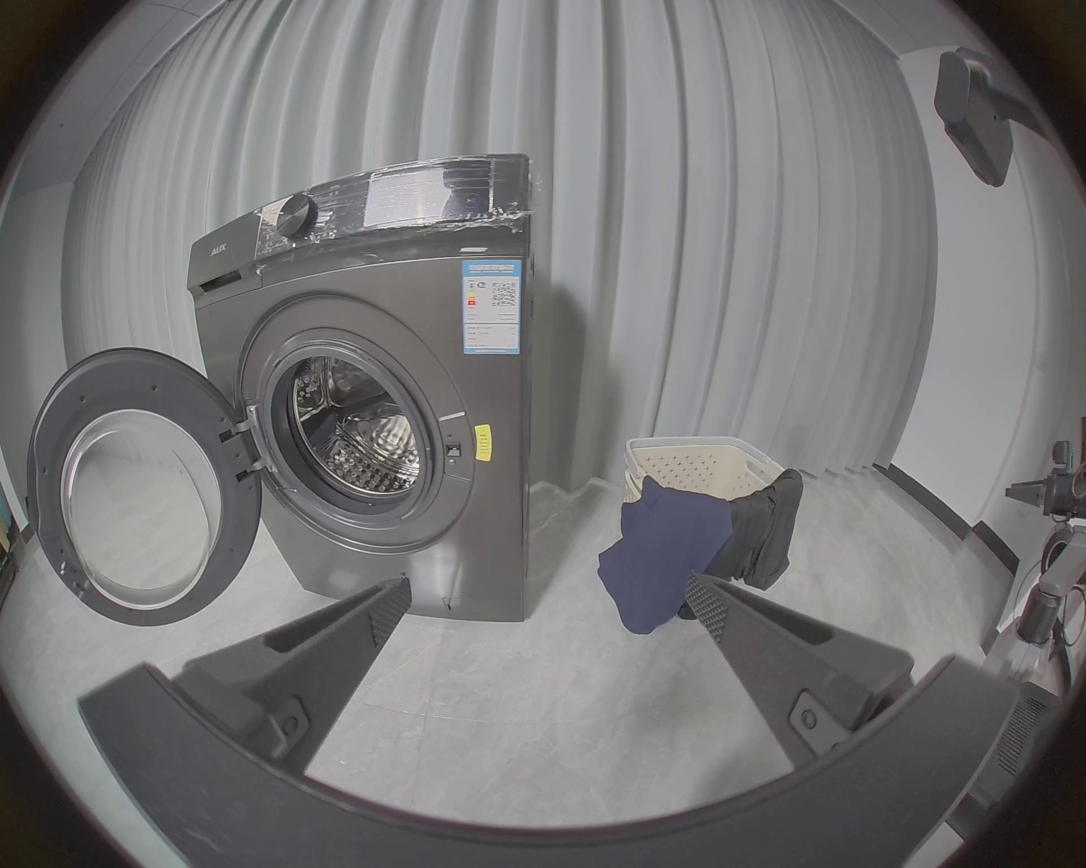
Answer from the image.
Question: The blue label less wide than 0.2 m? Yes or no?
Answer: Yes

Question: Tell me how far into the scene the blue label sits, measured from the camera.
Answer: Depth: 0.321 m.

Question: I want to know how far the steel drum is from the camera.
Answer: Approximately 0.708 m.

